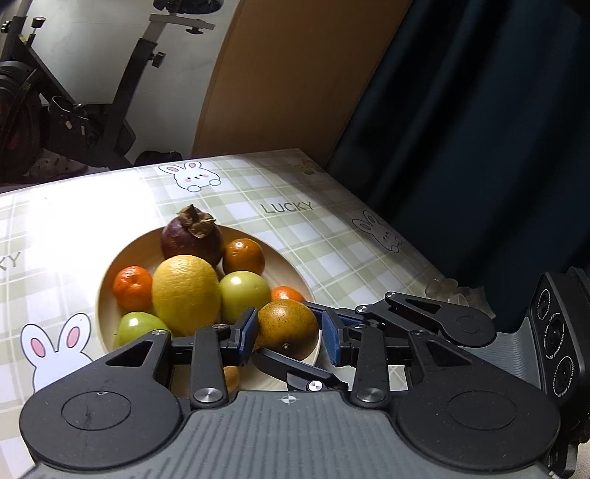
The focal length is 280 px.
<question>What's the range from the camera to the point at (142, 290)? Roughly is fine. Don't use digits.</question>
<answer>Nineteen centimetres</answer>
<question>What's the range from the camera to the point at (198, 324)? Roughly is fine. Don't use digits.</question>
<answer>Nineteen centimetres</answer>
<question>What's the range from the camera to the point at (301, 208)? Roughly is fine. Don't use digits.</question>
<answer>Forty-two centimetres</answer>
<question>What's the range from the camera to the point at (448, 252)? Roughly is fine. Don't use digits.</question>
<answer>Forty-six centimetres</answer>
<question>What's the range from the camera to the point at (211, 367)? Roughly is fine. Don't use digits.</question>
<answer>Eight centimetres</answer>
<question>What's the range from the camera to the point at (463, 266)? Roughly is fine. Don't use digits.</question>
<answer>Forty-five centimetres</answer>
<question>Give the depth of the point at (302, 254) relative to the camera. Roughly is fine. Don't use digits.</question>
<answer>Thirty-four centimetres</answer>
